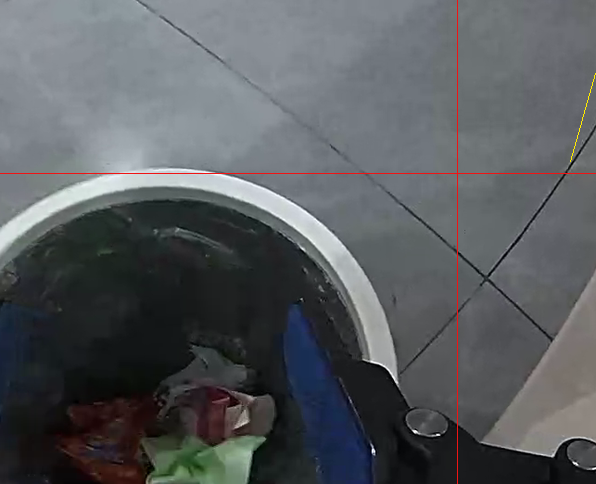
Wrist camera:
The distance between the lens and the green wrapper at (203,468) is 36.6 cm.
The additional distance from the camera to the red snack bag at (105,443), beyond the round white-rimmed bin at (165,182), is 6.0 cm.
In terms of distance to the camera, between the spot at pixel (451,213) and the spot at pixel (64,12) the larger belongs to the spot at pixel (64,12).
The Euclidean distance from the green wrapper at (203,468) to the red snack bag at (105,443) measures 7.4 cm.
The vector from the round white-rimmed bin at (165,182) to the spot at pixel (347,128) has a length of 38.1 cm.
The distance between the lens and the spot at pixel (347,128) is 65.9 cm.
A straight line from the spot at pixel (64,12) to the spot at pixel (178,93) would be 26.6 cm long.
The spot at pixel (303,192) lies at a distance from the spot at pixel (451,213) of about 16.6 cm.
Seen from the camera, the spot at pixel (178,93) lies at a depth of 68.2 cm.
